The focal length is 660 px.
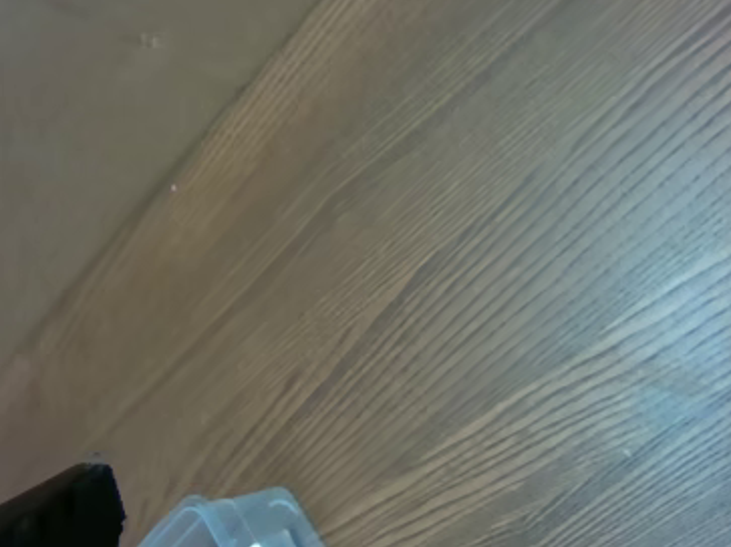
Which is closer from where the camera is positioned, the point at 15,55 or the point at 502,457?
the point at 502,457

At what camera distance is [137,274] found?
2.298 feet

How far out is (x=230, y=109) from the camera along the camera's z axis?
63.5cm

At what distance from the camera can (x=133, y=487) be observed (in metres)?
0.69

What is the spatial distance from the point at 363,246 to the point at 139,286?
0.28 metres

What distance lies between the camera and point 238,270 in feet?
2.03

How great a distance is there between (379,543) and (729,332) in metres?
0.31

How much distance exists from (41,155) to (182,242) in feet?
0.47

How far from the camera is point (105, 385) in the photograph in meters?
0.72

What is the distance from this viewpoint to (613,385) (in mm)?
419

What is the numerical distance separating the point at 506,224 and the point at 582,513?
20.5 cm

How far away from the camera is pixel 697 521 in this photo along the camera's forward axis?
1.264 feet

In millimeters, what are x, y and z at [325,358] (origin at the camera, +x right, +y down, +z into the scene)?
(-32, 72, 555)

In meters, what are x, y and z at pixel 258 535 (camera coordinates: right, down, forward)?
(-0.085, 0.212, 0.537)

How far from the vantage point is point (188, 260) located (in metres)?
0.66

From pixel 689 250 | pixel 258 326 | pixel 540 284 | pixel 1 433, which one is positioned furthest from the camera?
pixel 1 433

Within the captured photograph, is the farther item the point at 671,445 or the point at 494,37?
the point at 494,37

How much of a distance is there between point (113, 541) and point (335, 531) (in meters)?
0.47

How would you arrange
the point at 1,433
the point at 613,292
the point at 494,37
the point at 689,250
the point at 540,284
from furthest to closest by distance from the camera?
1. the point at 1,433
2. the point at 494,37
3. the point at 540,284
4. the point at 613,292
5. the point at 689,250

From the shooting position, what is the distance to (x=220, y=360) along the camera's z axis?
625 mm

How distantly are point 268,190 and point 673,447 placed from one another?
1.295ft

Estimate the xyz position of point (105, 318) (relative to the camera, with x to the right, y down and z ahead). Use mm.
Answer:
(-277, 48, 727)

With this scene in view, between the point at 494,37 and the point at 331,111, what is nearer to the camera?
the point at 494,37
